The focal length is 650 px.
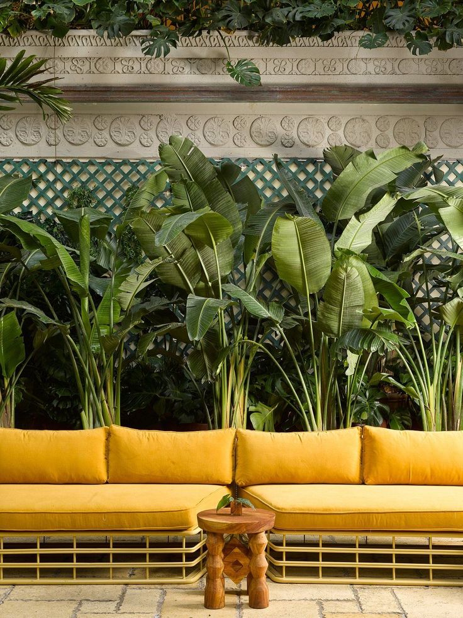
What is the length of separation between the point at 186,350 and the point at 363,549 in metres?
2.38

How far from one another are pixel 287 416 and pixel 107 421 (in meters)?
1.38

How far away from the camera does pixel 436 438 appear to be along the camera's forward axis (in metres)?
3.47

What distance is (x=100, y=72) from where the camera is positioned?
5113 mm

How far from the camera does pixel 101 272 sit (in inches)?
185

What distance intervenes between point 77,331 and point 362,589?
2.34 metres

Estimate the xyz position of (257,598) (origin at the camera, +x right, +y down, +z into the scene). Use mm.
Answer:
(108, 1193, 2676)

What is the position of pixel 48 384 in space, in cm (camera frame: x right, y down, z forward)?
(-132, 54, 468)

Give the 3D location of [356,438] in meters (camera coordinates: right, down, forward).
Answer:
(0.68, 0.70, 3.52)

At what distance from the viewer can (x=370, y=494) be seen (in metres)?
3.12

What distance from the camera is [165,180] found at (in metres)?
4.38

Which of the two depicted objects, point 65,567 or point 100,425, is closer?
point 65,567

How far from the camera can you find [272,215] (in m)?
4.45

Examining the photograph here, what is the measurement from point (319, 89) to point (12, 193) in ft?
8.18

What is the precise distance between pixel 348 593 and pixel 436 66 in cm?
406

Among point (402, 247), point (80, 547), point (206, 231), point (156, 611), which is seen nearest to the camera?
point (156, 611)

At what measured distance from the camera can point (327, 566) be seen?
115 inches

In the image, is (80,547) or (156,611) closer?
(156,611)

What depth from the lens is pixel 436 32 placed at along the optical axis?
4898mm

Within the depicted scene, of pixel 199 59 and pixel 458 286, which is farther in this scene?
pixel 199 59

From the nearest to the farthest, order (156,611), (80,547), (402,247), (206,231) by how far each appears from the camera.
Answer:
(156,611)
(80,547)
(206,231)
(402,247)

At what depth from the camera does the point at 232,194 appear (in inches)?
183

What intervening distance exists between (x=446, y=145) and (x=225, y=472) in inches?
128
